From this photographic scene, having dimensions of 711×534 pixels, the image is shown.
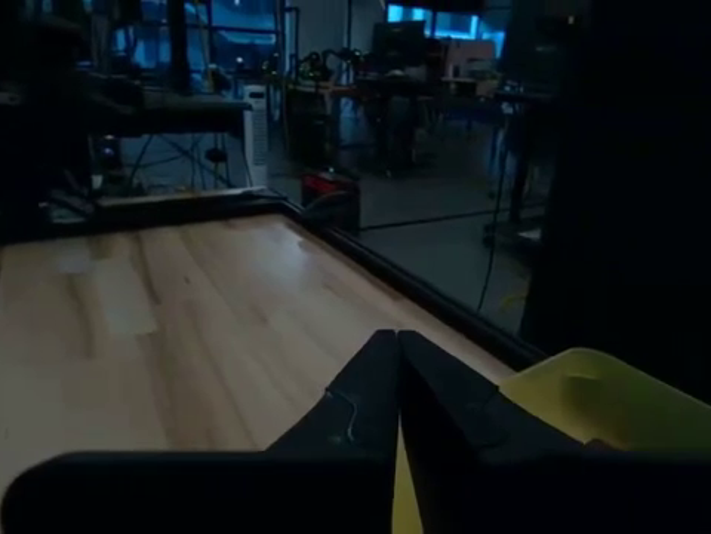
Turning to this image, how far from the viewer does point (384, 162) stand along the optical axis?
484.2 centimetres

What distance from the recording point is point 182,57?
1.315 m

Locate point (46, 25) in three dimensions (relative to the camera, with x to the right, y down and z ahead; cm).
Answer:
(-31.1, -24.2, 47.7)

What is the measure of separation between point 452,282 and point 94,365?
2.335 m

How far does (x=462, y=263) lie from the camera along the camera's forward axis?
9.405 feet

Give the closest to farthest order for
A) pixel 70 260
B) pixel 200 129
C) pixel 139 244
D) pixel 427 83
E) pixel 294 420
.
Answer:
pixel 294 420 < pixel 70 260 < pixel 139 244 < pixel 200 129 < pixel 427 83

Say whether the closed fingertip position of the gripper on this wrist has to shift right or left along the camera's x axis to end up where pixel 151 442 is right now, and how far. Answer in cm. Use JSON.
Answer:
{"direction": "left", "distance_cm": 14.2}

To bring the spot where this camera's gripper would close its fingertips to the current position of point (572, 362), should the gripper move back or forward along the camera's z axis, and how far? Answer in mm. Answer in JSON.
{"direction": "forward", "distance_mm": 223}

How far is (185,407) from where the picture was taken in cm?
34.3

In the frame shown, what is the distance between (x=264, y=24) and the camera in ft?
14.623

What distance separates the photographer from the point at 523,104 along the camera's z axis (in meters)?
2.972

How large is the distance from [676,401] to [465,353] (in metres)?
0.169

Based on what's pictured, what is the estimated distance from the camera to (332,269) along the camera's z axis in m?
0.592

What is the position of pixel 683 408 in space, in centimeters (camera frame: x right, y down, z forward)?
(19.8, 8.6, 28.9)

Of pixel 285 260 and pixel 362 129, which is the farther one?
pixel 362 129

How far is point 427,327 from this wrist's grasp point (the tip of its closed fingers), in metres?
0.371

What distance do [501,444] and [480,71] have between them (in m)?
4.954

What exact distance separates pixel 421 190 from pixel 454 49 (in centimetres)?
140.9

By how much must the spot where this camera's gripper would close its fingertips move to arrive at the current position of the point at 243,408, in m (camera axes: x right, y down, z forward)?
(-0.091, 0.083, 0.238)

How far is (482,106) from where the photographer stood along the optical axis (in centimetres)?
461.9

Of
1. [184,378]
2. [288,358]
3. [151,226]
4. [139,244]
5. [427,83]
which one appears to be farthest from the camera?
[427,83]

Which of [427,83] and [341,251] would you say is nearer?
[341,251]

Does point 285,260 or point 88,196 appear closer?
point 285,260

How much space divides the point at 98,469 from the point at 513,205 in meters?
3.534

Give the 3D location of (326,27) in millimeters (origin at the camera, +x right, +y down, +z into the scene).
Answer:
(-278, -2296, 4604)

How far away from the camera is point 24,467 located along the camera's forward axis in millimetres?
285

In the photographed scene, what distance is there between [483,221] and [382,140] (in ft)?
5.422
